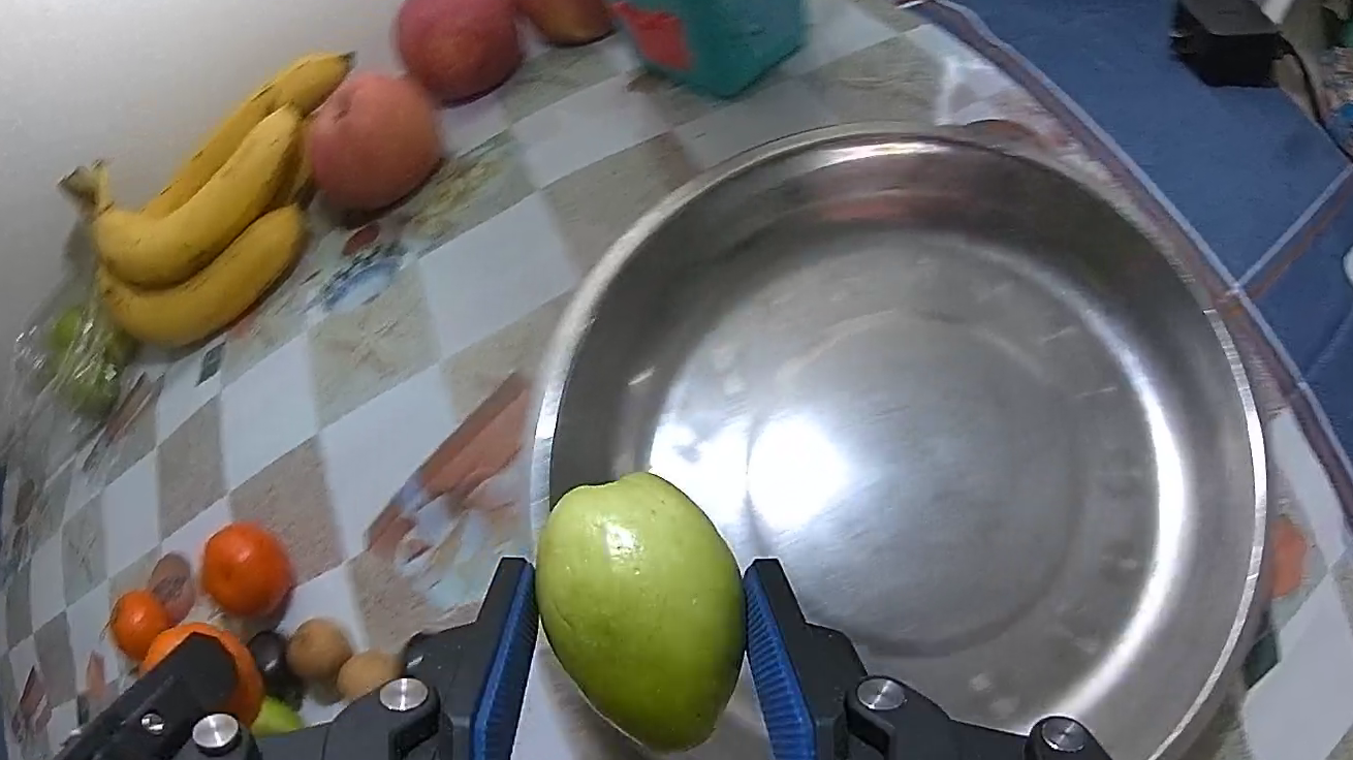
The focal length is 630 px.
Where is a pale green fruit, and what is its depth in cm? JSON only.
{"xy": [638, 577], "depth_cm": 10.6}
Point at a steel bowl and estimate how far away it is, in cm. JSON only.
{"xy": [925, 377], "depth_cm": 19.5}
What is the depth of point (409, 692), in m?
0.077
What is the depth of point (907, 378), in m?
0.197
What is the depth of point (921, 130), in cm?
19.3
